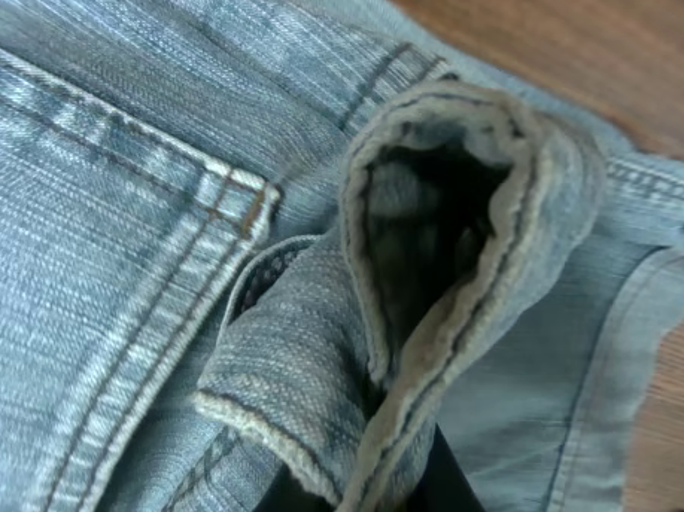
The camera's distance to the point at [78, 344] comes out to 165 millimetres.
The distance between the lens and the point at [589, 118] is 177 millimetres.
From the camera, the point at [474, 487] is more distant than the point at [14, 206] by 78 millimetres.
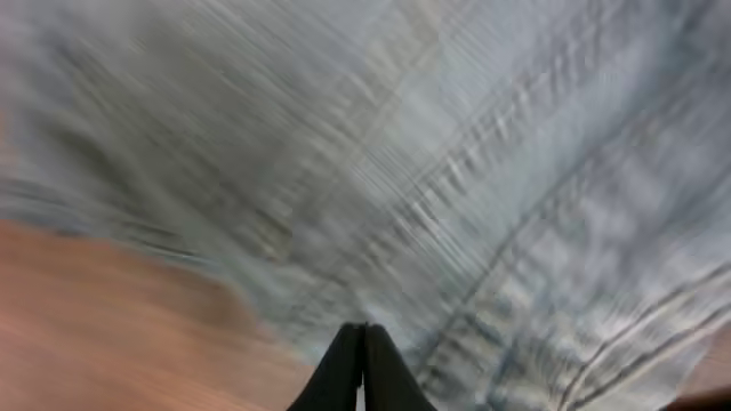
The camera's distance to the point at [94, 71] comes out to 198 millimetres.
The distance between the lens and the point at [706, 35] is 111 millimetres.
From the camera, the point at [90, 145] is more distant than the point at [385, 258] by 47 millimetres.
